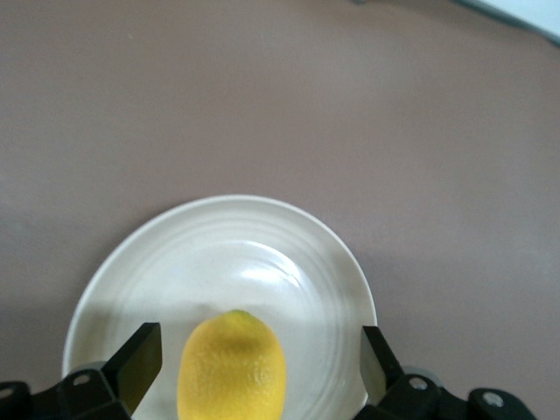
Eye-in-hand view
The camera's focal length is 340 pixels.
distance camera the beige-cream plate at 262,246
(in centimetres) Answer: 23.7
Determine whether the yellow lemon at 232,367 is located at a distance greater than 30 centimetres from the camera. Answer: No
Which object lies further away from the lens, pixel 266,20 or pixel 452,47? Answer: pixel 452,47
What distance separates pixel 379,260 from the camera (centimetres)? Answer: 27.5
